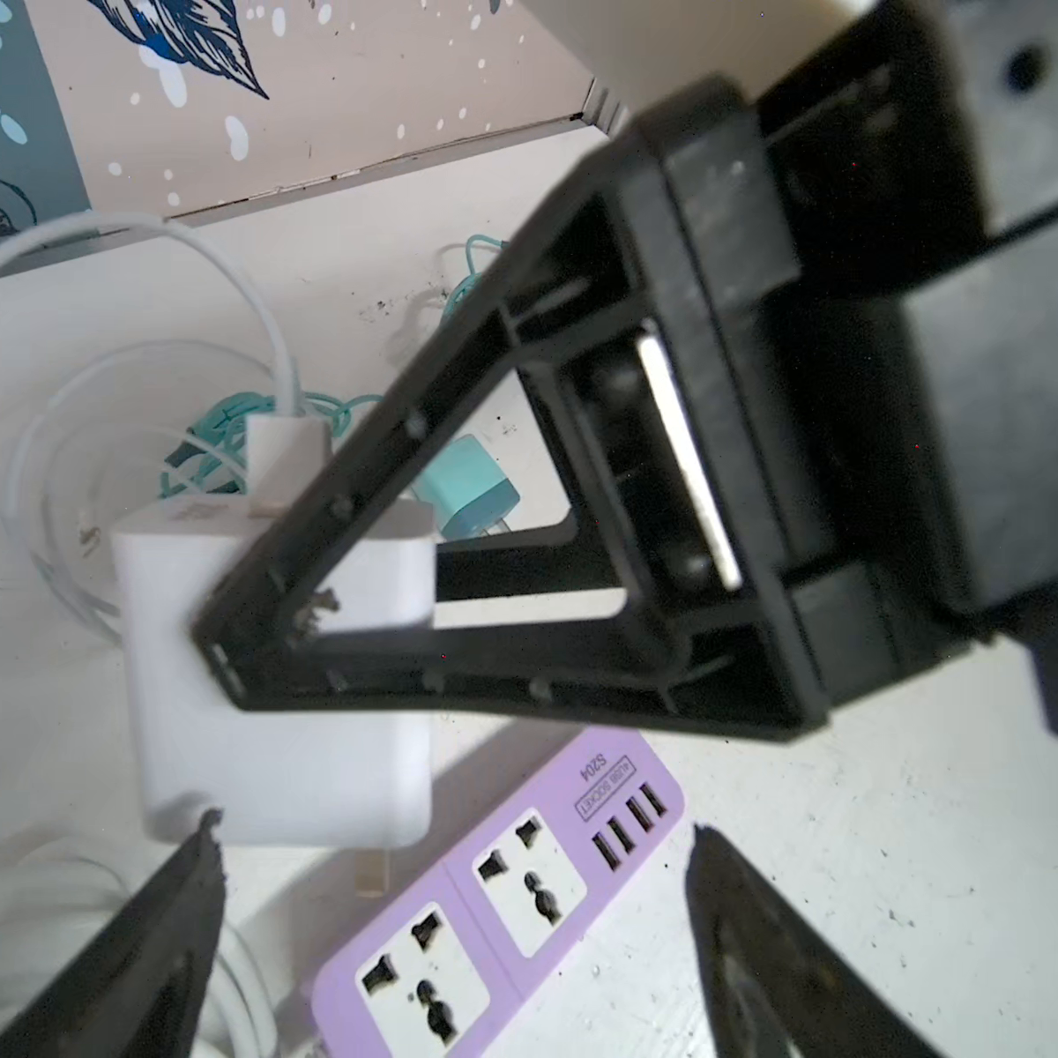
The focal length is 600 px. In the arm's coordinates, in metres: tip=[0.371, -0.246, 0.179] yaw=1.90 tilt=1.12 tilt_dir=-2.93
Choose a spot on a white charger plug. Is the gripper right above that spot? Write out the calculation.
White charger plug: pixel (309, 777)
Going straight down, the gripper lands at: (360, 922)
Gap right in the picture ≈ -0.023 m
Gap up in the picture ≈ 0.009 m
Picture right, in the arm's axes = (cos(yaw), sin(yaw)) = (cos(1.90), sin(1.90)) = (-0.323, 0.946)
Picture up, in the arm's axes = (-sin(yaw), cos(yaw)) = (-0.946, -0.323)
Move = gap right · picture right + gap up · picture up = -0.023 · (-0.323, 0.946) + 0.009 · (-0.946, -0.323) = (-0.001, -0.025) m
New position = tip + move = (0.371, -0.246) + (-0.001, -0.025) = (0.370, -0.271) m
Length of the move = √((-0.001)² + (-0.025)²) = 0.025 m
Lined up (within 0.02 m)? 0.025 ≥ 0.02, so no
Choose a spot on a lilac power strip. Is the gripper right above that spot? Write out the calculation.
Lilac power strip: pixel (438, 972)
Going straight down, the gripper lands at: (360, 922)
Gap right in the picture ≈ 0.026 m
Gap up in the picture ≈ -0.012 m
Picture right, in the arm's axes = (cos(yaw), sin(yaw)) = (cos(1.90), sin(1.90)) = (-0.323, 0.946)
Picture up, in the arm's axes = (-sin(yaw), cos(yaw)) = (-0.946, -0.323)
Move = gap right · picture right + gap up · picture up = 0.026 · (-0.323, 0.946) + (-0.012) · (-0.946, -0.323) = (0.003, 0.028) m
New position = tip + move = (0.371, -0.246) + (0.003, 0.028) = (0.374, -0.218) m
Length of the move = √(0.003² + 0.028²) = 0.028 m
Lined up (within 0.02 m)? 0.028 ≥ 0.02, so no
